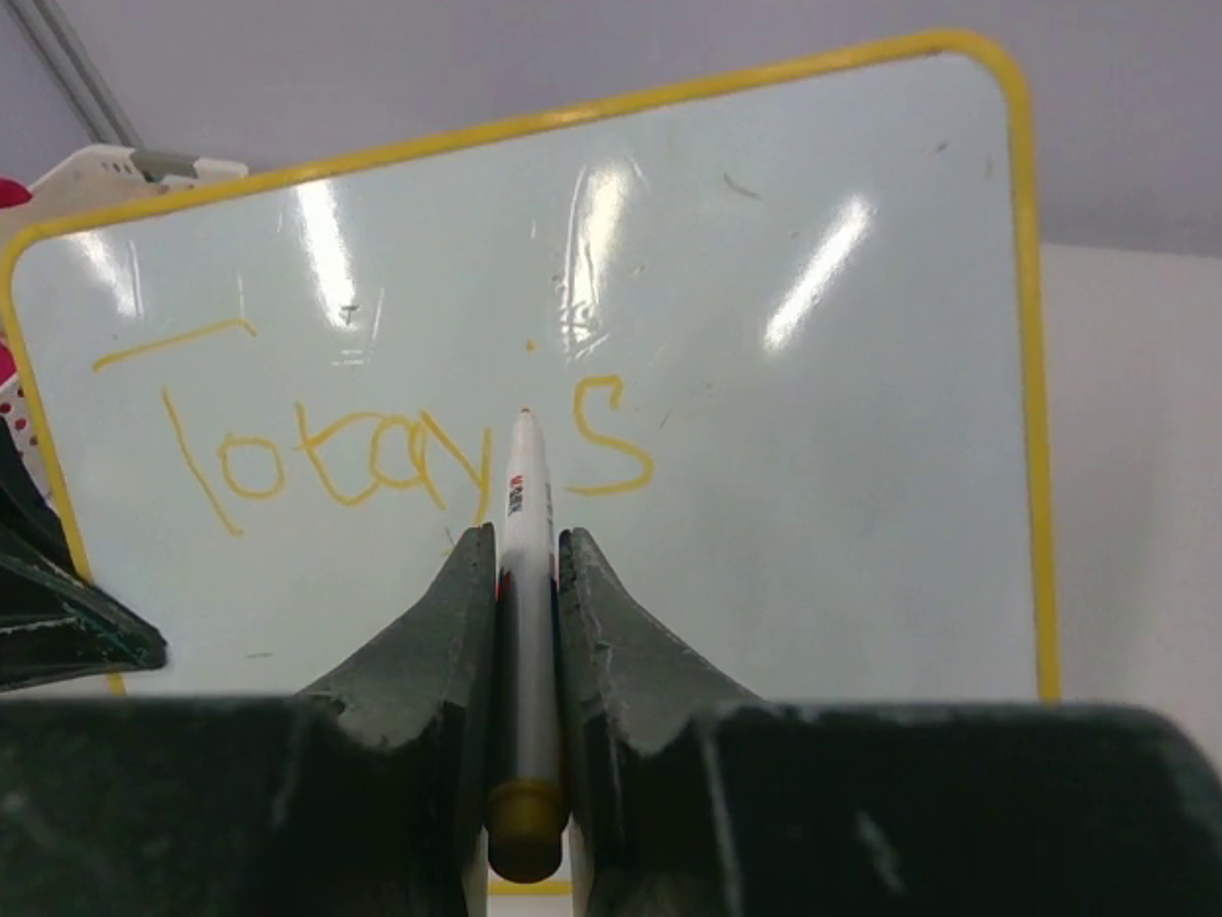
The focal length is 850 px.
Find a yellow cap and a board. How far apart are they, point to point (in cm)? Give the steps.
Yellow cap: at (522, 803), depth ≈ 8.9 cm
Board: at (707, 266), depth ≈ 25.3 cm
Gap across the image ≈ 10.5 cm
Depth gap = 25.3 - 8.9 = 16.4 cm
Total distance = √(gap across the image² + depth gap²) = √(10.5² + 16.4²) = 19.5 cm
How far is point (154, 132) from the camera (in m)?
0.828
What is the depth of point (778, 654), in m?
0.281
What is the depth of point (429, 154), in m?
0.266
